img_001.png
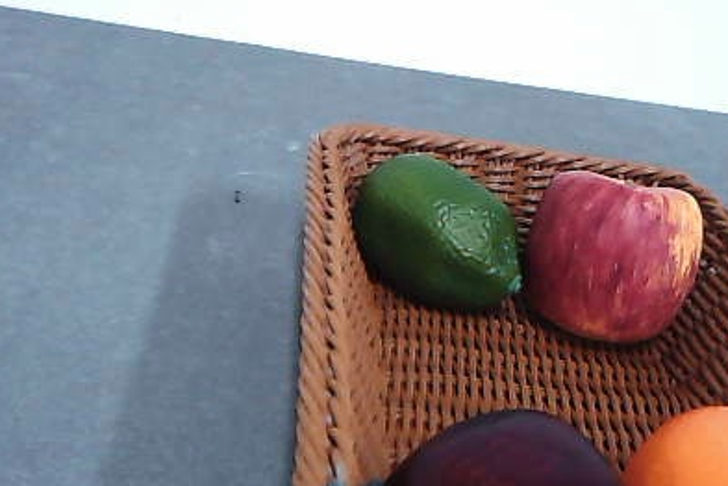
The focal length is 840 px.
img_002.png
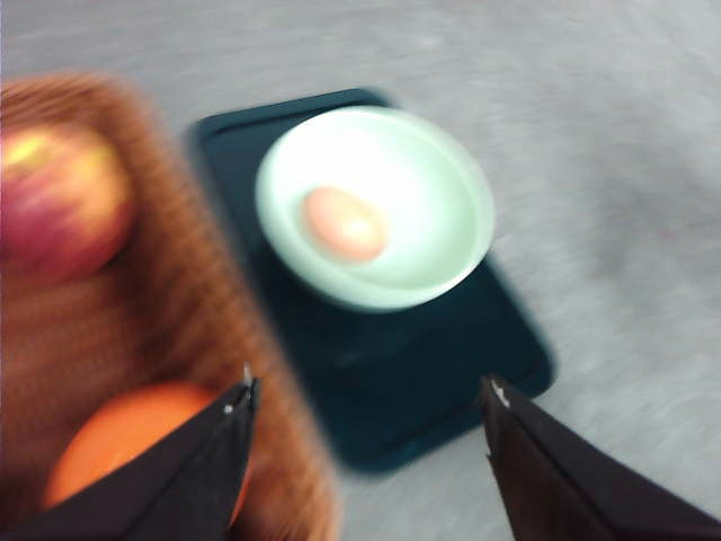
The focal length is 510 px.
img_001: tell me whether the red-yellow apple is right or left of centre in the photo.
right
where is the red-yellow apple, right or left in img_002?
left
